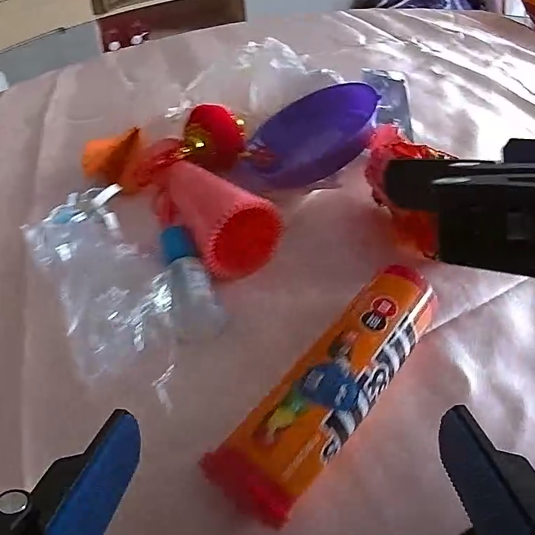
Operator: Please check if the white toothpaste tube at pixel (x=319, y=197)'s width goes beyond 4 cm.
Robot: I can't find the white toothpaste tube in this picture.
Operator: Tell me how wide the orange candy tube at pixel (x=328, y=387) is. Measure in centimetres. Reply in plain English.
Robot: 2.7 cm wide.
